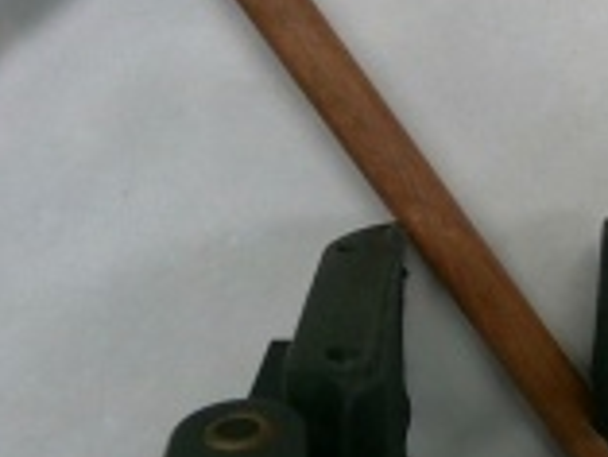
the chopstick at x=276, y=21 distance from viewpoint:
11.2 cm
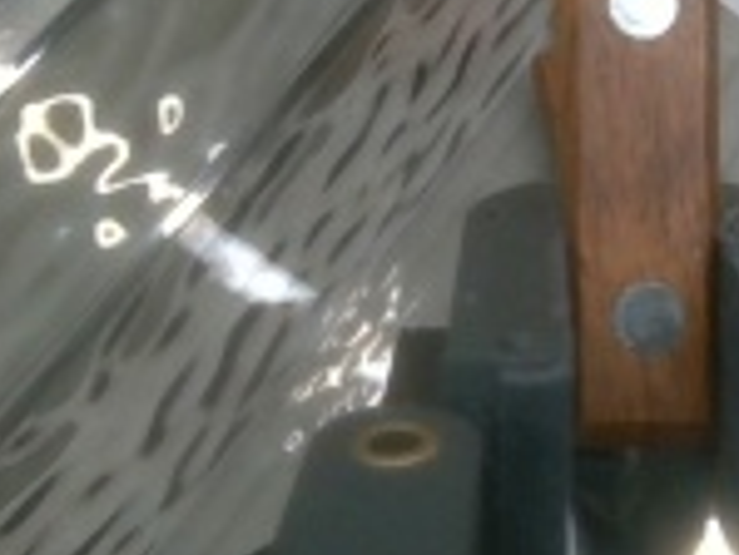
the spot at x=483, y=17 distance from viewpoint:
23.2 cm
